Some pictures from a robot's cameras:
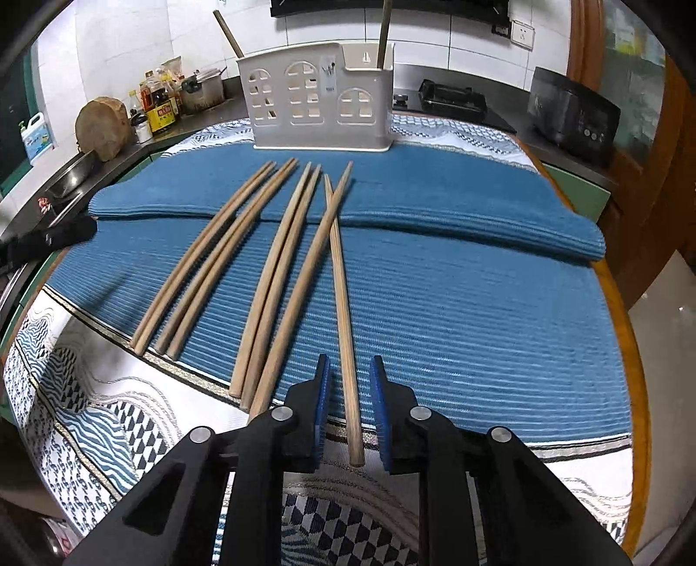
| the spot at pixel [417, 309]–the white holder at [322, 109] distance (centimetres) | 26 |
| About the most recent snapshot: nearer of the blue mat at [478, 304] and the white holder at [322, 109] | blue mat |
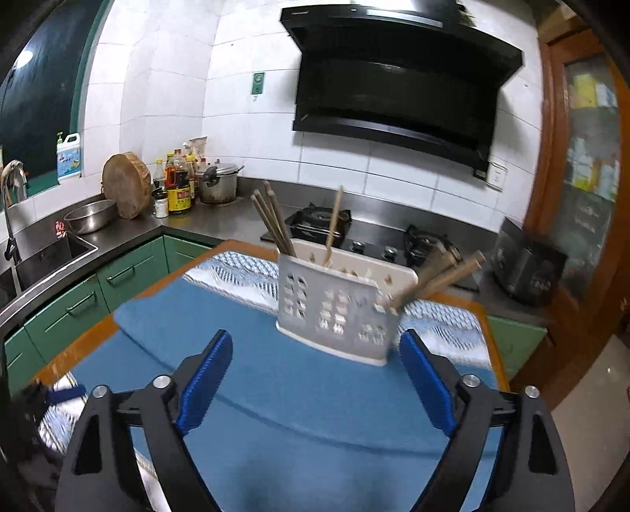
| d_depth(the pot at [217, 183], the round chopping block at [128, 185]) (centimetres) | 25 |
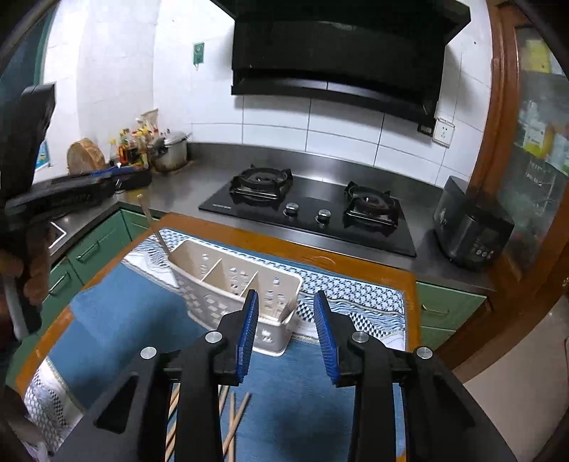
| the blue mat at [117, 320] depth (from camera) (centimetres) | 32 |
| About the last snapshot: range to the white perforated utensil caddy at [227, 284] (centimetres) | 35 |
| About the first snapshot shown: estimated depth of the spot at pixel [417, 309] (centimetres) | 16 |
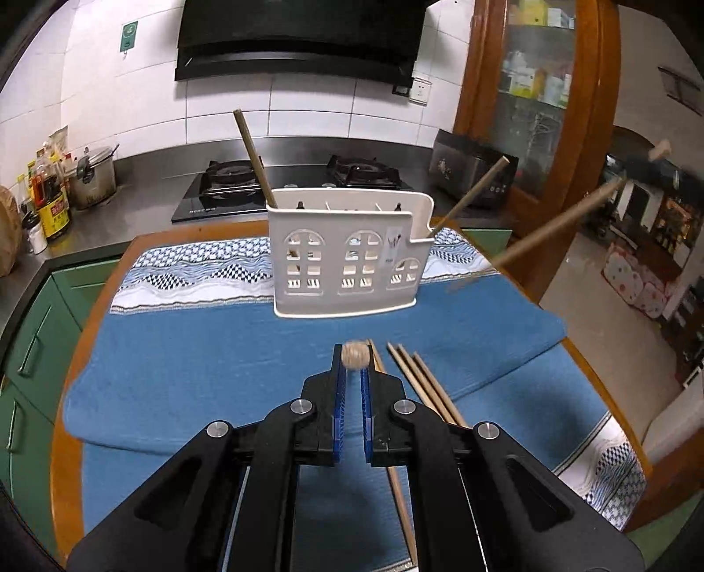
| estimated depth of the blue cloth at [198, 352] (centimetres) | 26 |
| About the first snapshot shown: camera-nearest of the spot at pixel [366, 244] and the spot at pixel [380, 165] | spot at pixel [366, 244] |
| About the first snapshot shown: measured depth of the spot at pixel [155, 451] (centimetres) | 10 |
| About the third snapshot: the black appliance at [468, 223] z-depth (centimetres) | 49 |
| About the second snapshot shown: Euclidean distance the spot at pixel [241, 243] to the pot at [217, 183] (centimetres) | 49 |
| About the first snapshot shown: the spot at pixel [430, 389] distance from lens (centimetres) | 13 |
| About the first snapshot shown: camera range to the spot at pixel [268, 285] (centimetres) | 16 |
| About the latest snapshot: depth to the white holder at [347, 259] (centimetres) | 29 |
